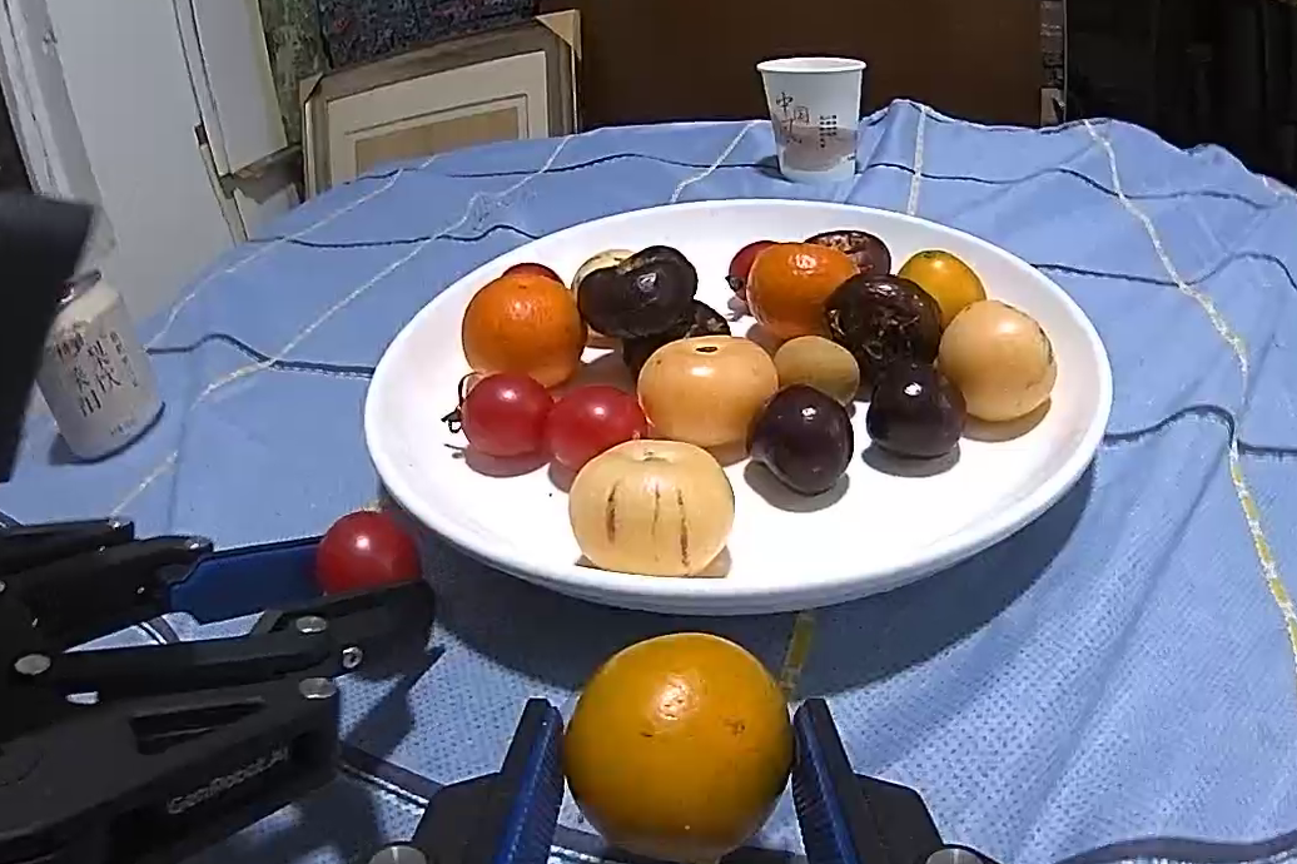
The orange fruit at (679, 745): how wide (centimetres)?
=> 3
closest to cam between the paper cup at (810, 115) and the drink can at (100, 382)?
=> drink can
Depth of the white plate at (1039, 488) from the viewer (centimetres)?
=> 18
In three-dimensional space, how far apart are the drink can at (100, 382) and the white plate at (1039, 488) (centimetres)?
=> 42
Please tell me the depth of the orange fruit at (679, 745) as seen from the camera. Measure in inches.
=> 4
